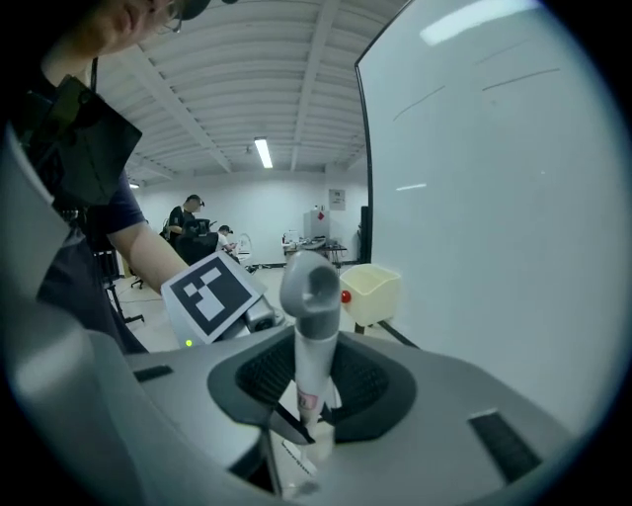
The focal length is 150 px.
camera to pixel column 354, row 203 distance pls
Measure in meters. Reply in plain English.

Seen from the camera, pixel column 354, row 203 lies at a depth of 4.22 m.

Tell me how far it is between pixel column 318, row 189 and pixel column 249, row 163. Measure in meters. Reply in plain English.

Pixel column 318, row 189 and pixel column 249, row 163 are 2.11 m apart.

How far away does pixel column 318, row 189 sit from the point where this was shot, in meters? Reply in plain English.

The camera's distance to pixel column 318, row 189 comes out to 4.16 m.

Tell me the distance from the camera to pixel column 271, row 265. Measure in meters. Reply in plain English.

The camera is separated from pixel column 271, row 265 by 4.18 m.

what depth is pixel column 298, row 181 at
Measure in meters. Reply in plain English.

The distance from the camera to pixel column 298, row 181 is 4.06 m.

